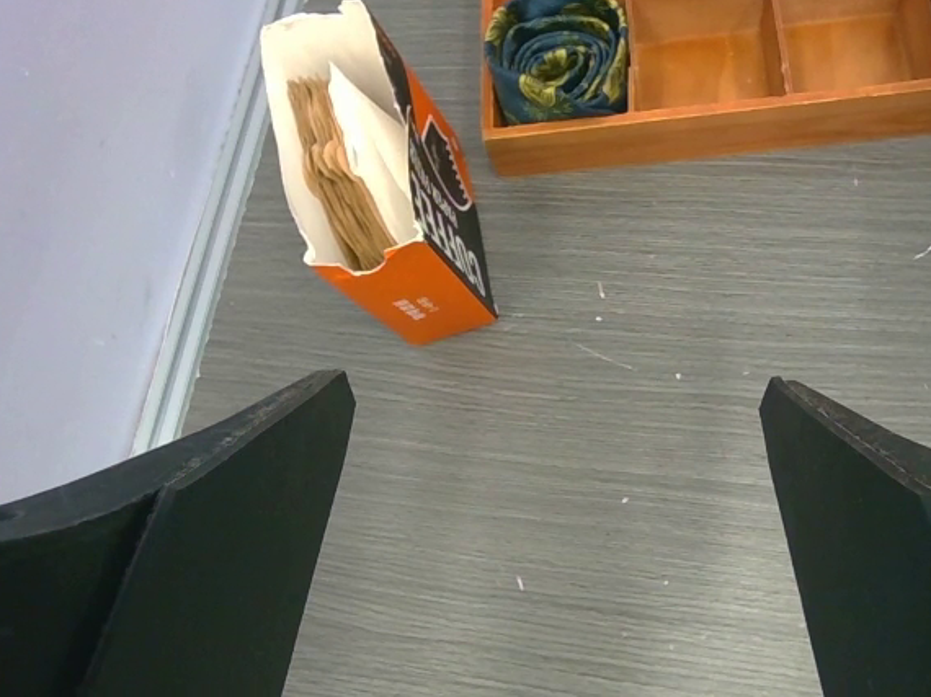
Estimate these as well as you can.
Input: How far are the gripper fingertips from the orange filter box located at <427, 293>? [cm] Reply in plain English.
Output: 20.6 cm in a straight line.
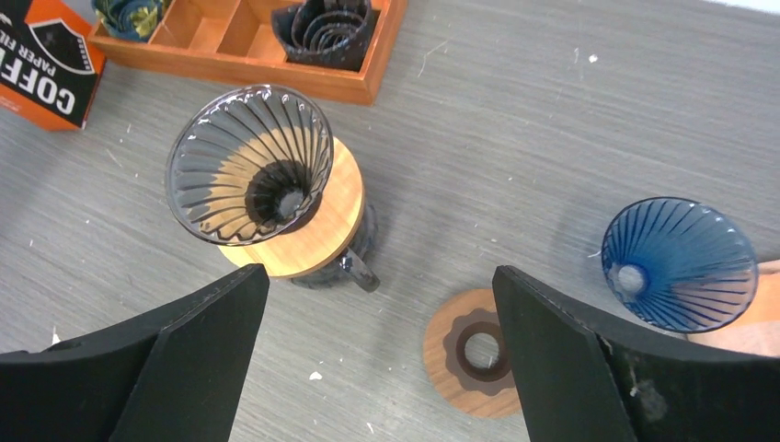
Input: How far are the gripper fingertips from the wooden tray located at <231, 29>? [cm] Reply in plain English.
Output: 41.3 cm in a straight line.
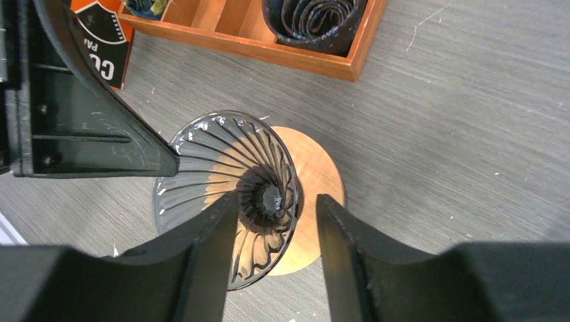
Input: How far are the gripper fingertips from the wooden tray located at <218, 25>? [cm] Reply in plain English.
Output: 28.3 cm in a straight line.
